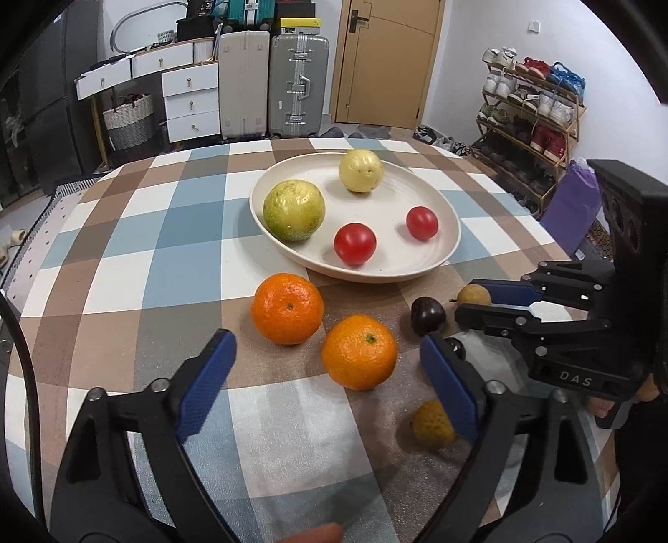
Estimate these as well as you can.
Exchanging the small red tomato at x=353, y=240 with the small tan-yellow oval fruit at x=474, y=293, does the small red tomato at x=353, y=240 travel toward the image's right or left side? Right.
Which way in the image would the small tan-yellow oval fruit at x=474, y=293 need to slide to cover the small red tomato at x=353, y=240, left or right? Left.
